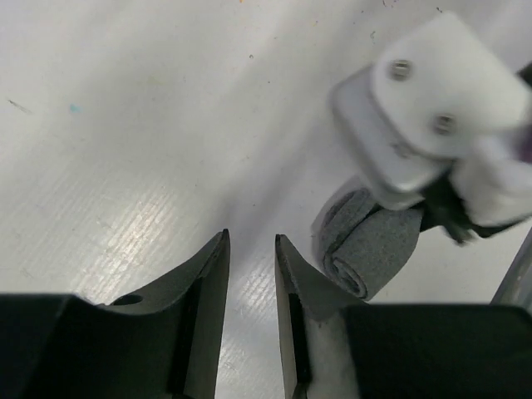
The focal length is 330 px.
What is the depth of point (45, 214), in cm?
21.3
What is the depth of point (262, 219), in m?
0.241
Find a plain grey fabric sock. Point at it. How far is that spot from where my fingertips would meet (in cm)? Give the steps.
Where the fingertips would meet: pixel (251, 240), depth ~ 14.9 cm
Plain grey fabric sock: pixel (366, 249), depth ~ 21.5 cm
Ahead = object depth - fingertip depth = 21.5 - 14.9 = 6.6 cm
Right of the fingertips ~ 7.3 cm
Down from the fingertips ~ 1.4 cm
Distance = sqrt(ahead**2 + right**2 + down**2) = sqrt(6.6**2 + 7.3**2 + 1.4**2) = 9.9 cm
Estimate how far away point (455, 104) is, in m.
0.086
